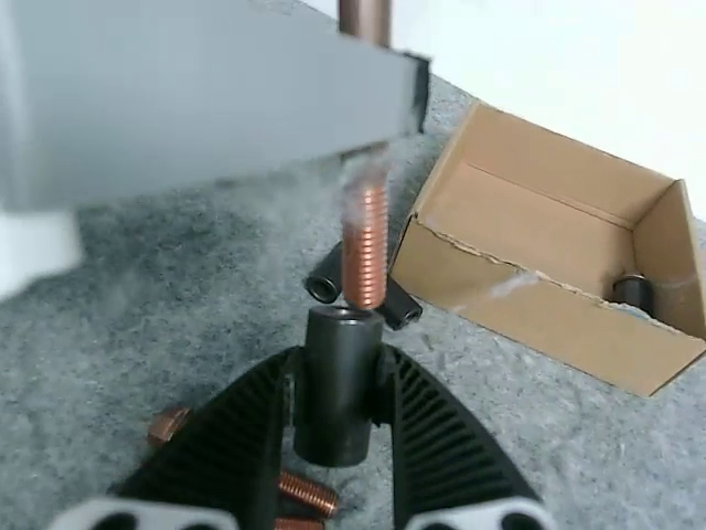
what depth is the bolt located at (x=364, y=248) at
Around 10.4 centimeters.
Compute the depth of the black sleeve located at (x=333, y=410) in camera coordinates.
Around 11.7 centimeters.
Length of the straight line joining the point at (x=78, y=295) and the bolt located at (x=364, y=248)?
Around 18.1 centimeters.
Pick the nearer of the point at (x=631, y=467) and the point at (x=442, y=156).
The point at (x=631, y=467).
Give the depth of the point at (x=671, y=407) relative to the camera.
Around 25.9 centimeters.
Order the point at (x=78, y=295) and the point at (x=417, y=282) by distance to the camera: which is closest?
The point at (x=78, y=295).
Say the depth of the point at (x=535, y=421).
Around 23.5 centimeters.
